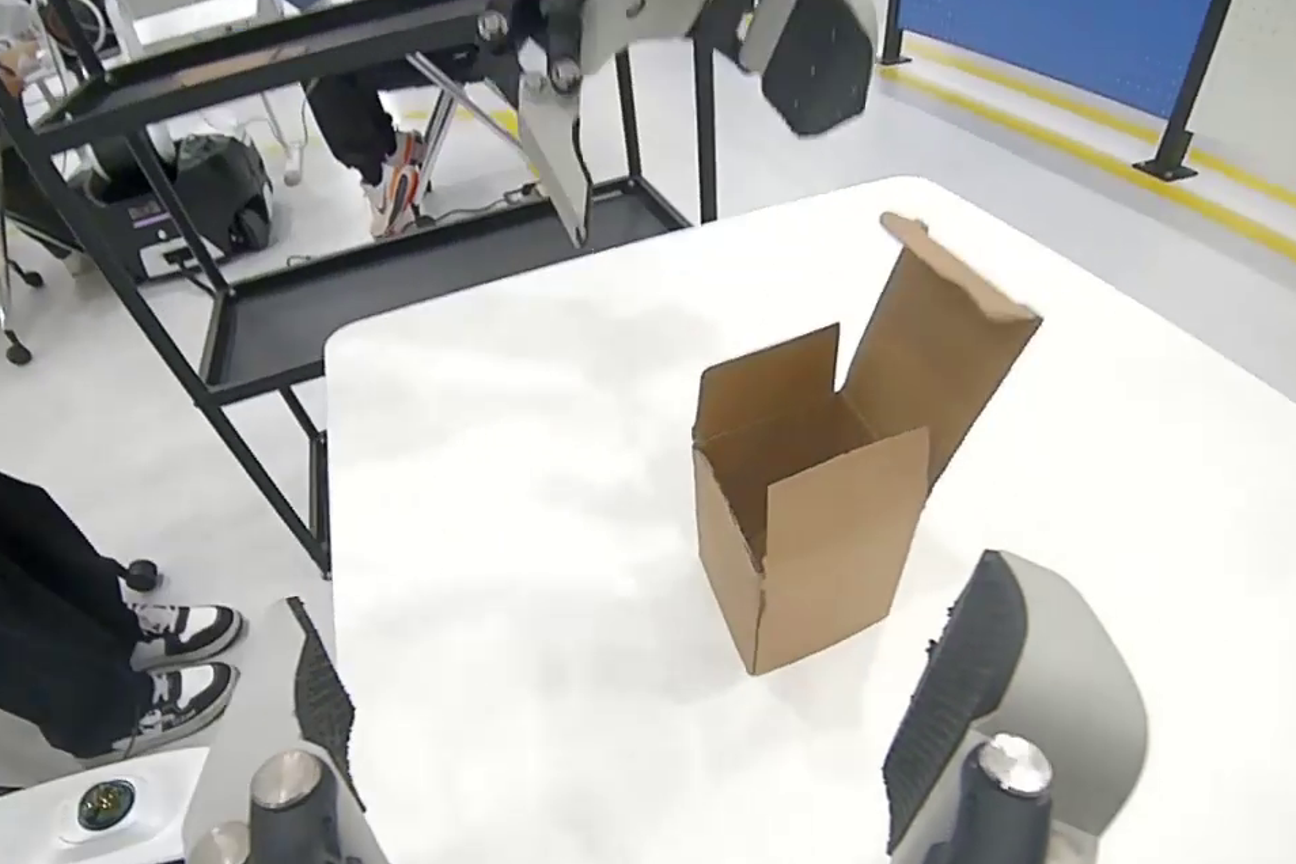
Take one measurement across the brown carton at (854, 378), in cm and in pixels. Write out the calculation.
Actual span ≈ 18.6 cm
Endpoints: (728, 623), (928, 237)
Apparent span = √((928 - 728)² + (623 - 237)²) = 435 px
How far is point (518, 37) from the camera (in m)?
0.221
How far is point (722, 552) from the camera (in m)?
0.315
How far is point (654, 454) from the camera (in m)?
0.427
